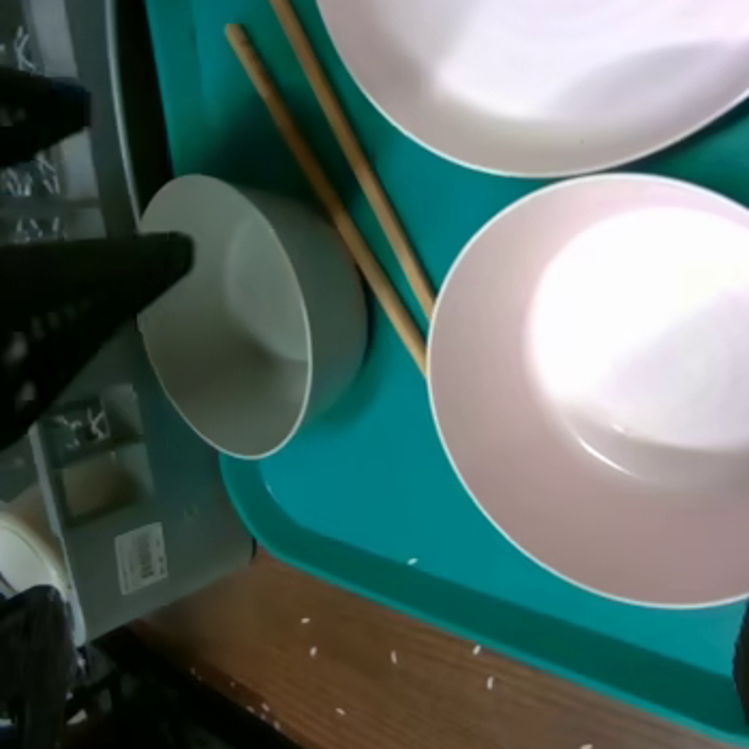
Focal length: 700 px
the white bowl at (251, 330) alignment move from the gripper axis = Left 7.6 cm, down 5.3 cm
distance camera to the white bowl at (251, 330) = 34.4 cm
